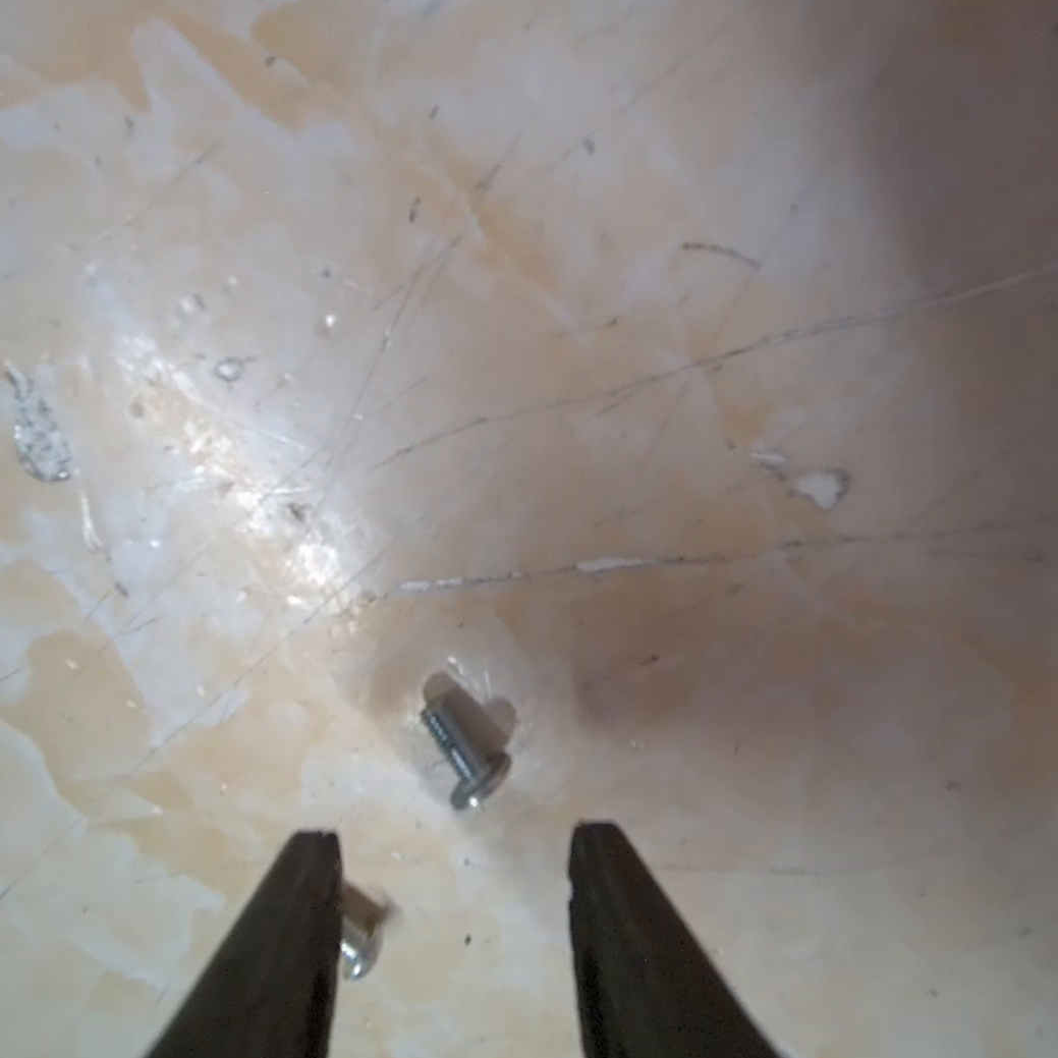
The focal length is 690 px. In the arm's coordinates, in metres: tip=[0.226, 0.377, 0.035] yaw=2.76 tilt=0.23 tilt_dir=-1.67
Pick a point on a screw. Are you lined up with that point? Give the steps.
Screw: at (477, 768)
Spot straight below the gripper: (456, 780)
Gap right in the image ≈ 0.003 m
Gap up in the image ≈ 0.002 m
Image right, in the arm's axes = (cos(yaw), sin(yaw)) = (cos(2.76), sin(2.76)) = (-0.928, 0.372)
Image up, in the arm's axes = (-sin(yaw), cos(yaw)) = (-0.372, -0.928)
Move = gap right × image right + gap up × image up = 0.003 × (-0.928, 0.372) + 0.002 × (-0.372, -0.928) = (-0.004, -0.001) m
Goal = tip + move = (0.226, 0.377) + (-0.004, -0.001) = (0.222, 0.376) m
Length of the move = √((-0.004)² + (-0.001)²) = 0.004 m
Lined up (within 0.02 m)? 0.004 < 0.02, so yes
